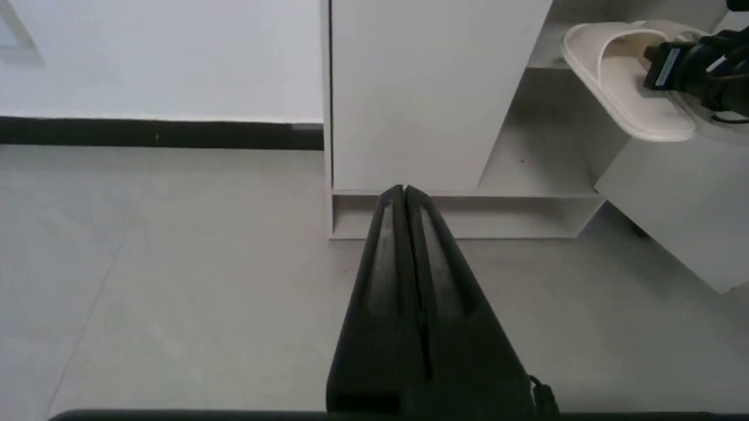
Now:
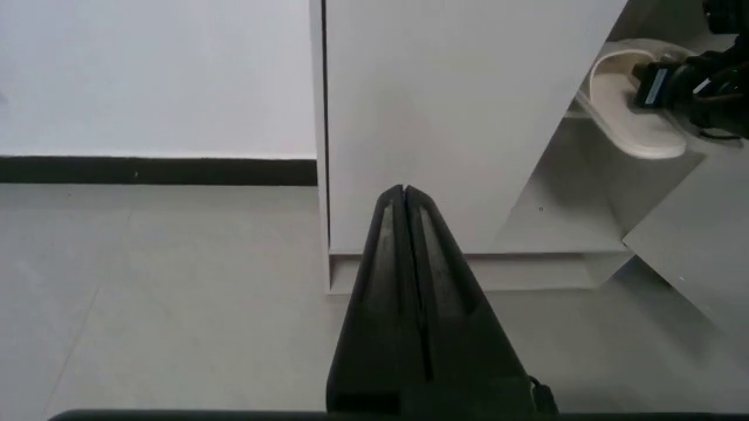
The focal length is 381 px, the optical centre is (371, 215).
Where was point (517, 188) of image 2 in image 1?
[495, 129]
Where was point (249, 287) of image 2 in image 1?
[262, 233]
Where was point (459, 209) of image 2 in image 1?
[446, 149]
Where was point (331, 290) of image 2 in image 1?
[334, 234]
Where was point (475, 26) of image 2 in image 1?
out of view
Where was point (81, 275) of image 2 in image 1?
[111, 223]
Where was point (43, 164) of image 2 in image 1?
[74, 128]
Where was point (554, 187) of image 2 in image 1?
[532, 142]
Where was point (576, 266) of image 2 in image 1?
[555, 216]
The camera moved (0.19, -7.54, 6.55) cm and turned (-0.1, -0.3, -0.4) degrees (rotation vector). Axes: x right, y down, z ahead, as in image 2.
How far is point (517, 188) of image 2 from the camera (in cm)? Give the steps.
Match in image 1: (495, 129)
Lens distortion: small
With the camera's turn undone = (495, 129) rotated by (0.1, 0.3, 0.4) degrees = (498, 129)
Shift in y = 129 - 188 = -59 px
Pixels from centre = 129 - 215 = -86 px
Depth = (focal length * move down - pixels from centre * move ahead) / shift = (381 * (-7.54) - (-86) * 6.55) / (-59) = (-2872.74 - (-563.3)) / (-59) = -2309.44 / (-59) = 39.1 cm
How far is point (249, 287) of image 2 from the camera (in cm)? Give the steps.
Match in image 1: (262, 233)
Lens distortion: small
With the camera's turn undone = (262, 233) rotated by (0.1, 0.3, 0.4) degrees = (264, 232)
Shift in y = 232 - 287 = -55 px
Pixels from centre = 232 - 215 = 17 px
Depth = (focal length * move down - pixels from centre * move ahead) / shift = (381 * (-7.54) - 17 * 6.55) / (-55) = (-2872.74 - 111.35) / (-55) = -2984.09 / (-55) = 54.3 cm
